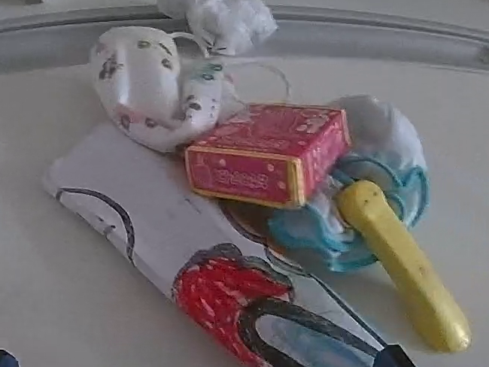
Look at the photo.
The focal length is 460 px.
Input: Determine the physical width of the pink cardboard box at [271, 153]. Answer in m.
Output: About 0.053 m, judging by the image.
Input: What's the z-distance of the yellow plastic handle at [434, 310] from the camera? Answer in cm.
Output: Close to 15.1 cm.
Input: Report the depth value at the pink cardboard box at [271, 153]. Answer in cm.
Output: It's about 14.6 cm away.
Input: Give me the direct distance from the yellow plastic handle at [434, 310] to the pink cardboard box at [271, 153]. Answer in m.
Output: They're about 0.083 m apart.
